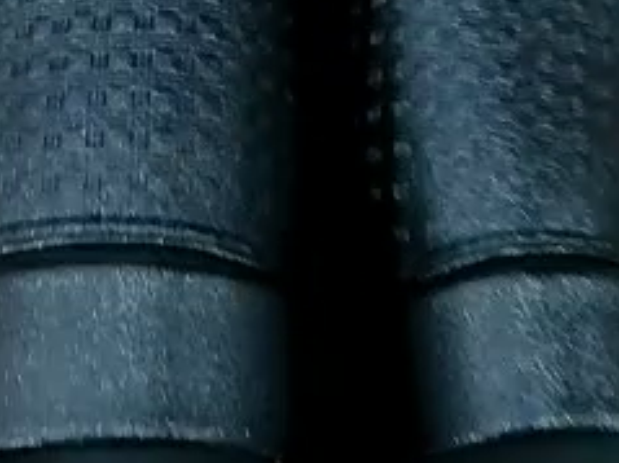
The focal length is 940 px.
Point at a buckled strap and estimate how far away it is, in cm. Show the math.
Position in the image: (97, 350)
Opposite edges: (43, 267), (66, 442)
Size in pixels = sqrt((66 - 43)^2 + (442 - 267)^2) = 177 px
Actual size: about 2.3 cm
Distance = focal length * actual size / size in pixels = 940 * 2.3 / 177 = 12.2 cm
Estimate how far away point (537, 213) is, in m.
0.131
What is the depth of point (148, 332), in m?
0.117
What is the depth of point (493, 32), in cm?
13.8
